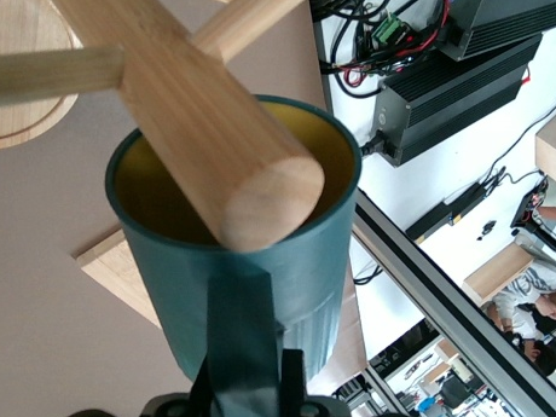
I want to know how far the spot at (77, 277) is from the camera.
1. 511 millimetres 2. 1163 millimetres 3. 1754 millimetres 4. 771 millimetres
1
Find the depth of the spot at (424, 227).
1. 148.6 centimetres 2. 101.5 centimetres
2
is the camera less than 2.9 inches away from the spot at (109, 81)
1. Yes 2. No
2
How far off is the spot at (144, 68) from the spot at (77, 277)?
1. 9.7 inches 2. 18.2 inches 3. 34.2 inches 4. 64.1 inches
2
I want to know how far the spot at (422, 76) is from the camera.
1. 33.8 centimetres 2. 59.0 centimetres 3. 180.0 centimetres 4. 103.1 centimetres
2
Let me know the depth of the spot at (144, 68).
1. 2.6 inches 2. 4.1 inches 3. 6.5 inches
2
